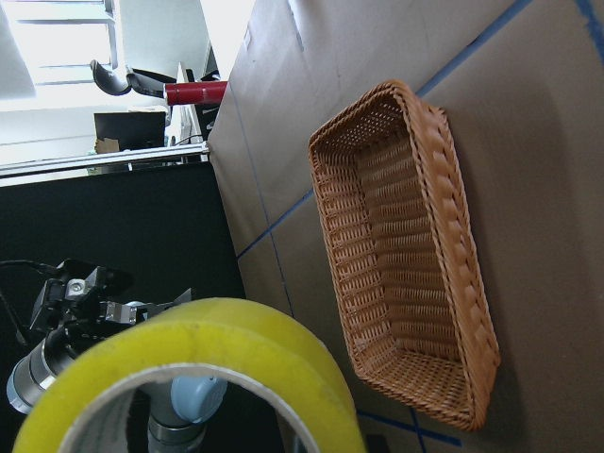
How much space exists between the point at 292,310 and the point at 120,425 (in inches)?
34.57

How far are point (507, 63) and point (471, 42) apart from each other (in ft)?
0.15

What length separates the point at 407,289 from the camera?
558mm

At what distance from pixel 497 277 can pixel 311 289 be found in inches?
19.05

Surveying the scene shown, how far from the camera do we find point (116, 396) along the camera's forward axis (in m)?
0.11

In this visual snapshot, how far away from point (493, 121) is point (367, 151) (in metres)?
0.20

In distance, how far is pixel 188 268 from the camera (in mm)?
1371

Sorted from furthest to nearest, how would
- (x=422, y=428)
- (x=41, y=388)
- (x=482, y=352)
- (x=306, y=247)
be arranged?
(x=306, y=247)
(x=422, y=428)
(x=41, y=388)
(x=482, y=352)

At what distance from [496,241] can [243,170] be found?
82.1 centimetres

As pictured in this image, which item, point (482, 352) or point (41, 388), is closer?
point (482, 352)

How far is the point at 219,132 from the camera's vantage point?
1.31 metres

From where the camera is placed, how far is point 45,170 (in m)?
1.28

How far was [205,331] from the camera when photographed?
0.11 meters

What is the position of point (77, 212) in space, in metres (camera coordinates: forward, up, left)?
(1.306, 0.037, 0.674)

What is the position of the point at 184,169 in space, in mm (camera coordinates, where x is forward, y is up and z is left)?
(1445, 184, 393)

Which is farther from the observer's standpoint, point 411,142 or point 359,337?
point 359,337

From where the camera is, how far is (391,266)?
1.902 feet

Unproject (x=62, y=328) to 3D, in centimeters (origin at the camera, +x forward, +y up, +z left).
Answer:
(48.5, -11.6, 26.8)

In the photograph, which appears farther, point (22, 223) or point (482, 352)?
point (22, 223)

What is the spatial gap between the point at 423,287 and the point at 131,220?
1.07m

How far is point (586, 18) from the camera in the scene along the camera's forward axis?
0.31 m

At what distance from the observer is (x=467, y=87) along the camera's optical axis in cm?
41.6

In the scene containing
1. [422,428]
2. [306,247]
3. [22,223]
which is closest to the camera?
[422,428]
